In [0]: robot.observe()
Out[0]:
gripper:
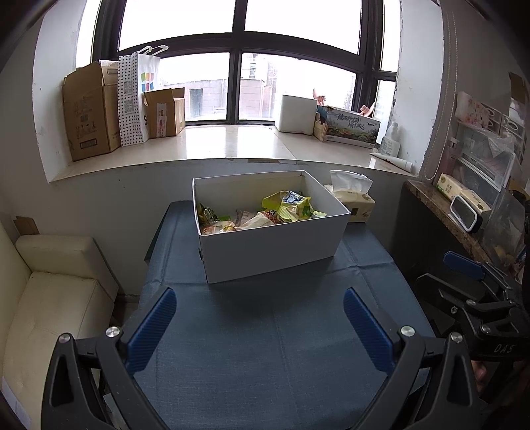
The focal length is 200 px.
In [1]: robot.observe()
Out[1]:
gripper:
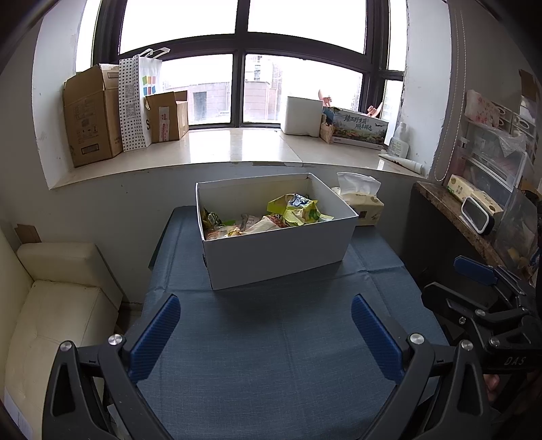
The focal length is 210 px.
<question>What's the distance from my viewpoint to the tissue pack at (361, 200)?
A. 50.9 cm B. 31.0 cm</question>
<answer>A</answer>
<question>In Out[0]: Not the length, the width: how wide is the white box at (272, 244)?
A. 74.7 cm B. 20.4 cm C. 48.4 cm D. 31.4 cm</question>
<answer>D</answer>
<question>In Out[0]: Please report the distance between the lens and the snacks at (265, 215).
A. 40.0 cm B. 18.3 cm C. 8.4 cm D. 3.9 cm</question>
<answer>A</answer>
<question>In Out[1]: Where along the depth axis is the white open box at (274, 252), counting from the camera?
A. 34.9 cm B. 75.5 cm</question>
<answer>A</answer>
